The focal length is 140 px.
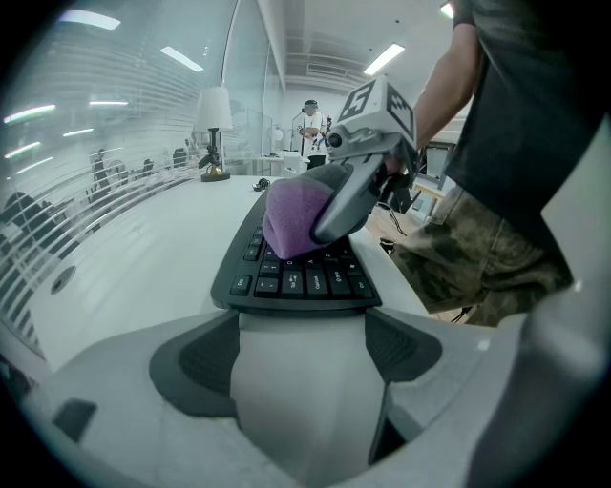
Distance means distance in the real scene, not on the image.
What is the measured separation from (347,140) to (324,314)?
0.18 meters

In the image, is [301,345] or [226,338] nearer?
[226,338]

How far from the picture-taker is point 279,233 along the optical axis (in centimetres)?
12.6

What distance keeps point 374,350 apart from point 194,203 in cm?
41.9

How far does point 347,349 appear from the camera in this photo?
86 mm

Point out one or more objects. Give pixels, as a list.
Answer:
- lamp [215,111]
- glass wall [57,172]
- white desk [144,256]

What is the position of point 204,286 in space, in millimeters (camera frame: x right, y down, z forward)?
(-97, 43, 119)

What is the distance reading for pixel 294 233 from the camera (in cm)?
12.7

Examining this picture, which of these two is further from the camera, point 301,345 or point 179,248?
point 179,248

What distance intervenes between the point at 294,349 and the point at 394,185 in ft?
0.63

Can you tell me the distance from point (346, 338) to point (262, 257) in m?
0.10

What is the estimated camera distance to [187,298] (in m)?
0.10

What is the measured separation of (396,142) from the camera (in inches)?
4.16

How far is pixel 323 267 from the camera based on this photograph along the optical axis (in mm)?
130

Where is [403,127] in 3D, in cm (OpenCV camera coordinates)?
(9.6, -11.3, 10.2)

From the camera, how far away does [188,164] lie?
19.74 inches

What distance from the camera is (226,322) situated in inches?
2.51

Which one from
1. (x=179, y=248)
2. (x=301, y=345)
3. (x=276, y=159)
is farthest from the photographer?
(x=276, y=159)
